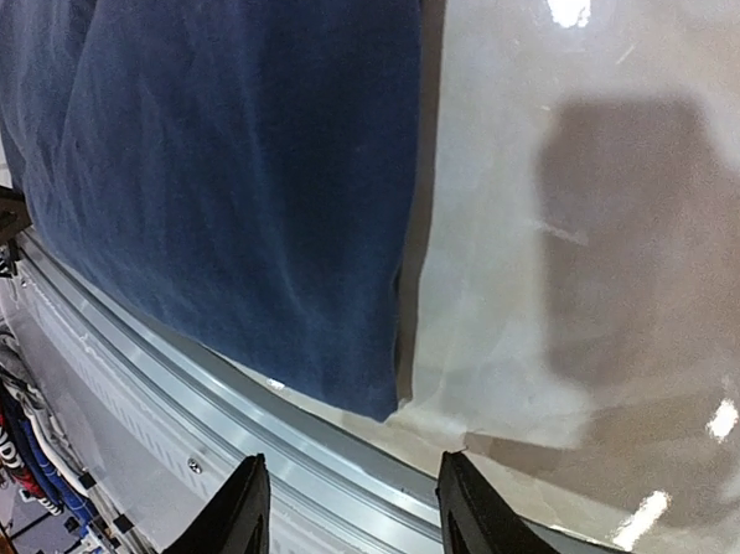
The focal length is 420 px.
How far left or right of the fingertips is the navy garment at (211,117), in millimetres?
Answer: Left: 34 mm
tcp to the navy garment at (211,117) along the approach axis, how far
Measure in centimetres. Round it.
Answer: 4 cm
